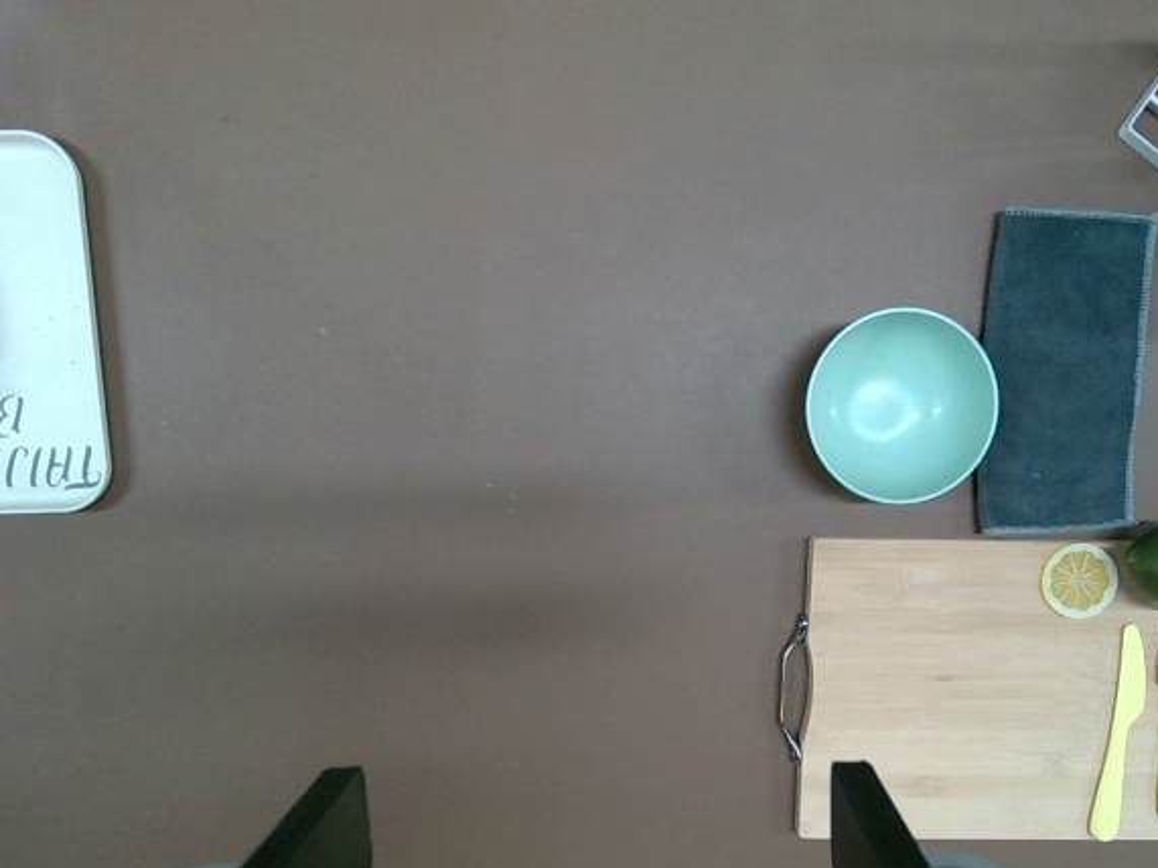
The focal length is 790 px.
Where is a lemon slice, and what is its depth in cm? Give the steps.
Location: (1079, 576)
Edge pixels: (1041, 581), (1116, 581)
Span in pixels = 1116 - 1041 = 75 px
Real span ≈ 5.8 cm
Depth = focal length × real span / span in pixels = 790 × 5.8 / 75 = 61.1 cm
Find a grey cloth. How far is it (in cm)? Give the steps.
Location: (1065, 319)
Edge pixels: (1050, 533), (1076, 211)
Span in pixels = √((1076 - 1050)² + (533 - 211)²) = 323 px
Real span ≈ 23.9 cm
Depth = focal length × real span / span in pixels = 790 × 23.9 / 323 = 58.5 cm
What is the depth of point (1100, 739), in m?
0.606
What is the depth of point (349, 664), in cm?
59.1
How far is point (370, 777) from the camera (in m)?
0.600
